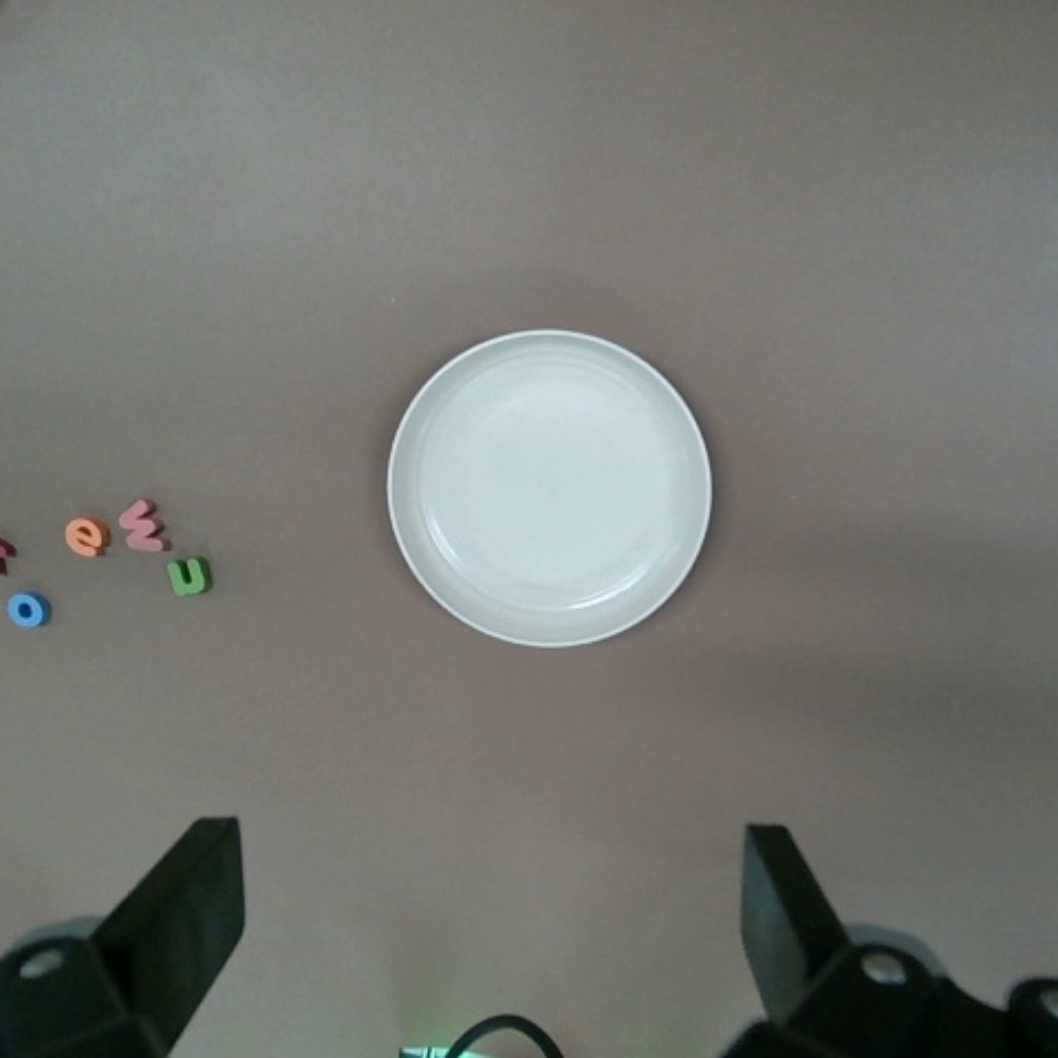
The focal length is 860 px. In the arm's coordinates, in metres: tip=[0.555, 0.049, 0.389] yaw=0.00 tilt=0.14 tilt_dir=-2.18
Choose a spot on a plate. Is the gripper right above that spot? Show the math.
Plate: at (547, 461)
Spot straight below the gripper: (582, 486)
Offset right in the picture ≈ -0.022 m
Offset up in the picture ≈ 0.016 m
Picture right, in the arm's axes = (cos(yaw), sin(yaw)) = (cos(0.00), sin(0.00)) = (1.000, 0.000)
Picture up, in the arm's axes = (-sin(yaw), cos(yaw)) = (0.000, 1.000)
Move = offset right × picture right + offset up × picture up = -0.022 × (1.000, 0.000) + 0.016 × (0.000, 1.000) = (-0.022, 0.016) m
Target = tip + move = (0.555, 0.049) + (-0.022, 0.016) = (0.533, 0.065) m
Length of the move = √((-0.022)² + 0.016²) = 0.027 m
Lined up (within 0.02 m)? 0.027 ≥ 0.02, so no
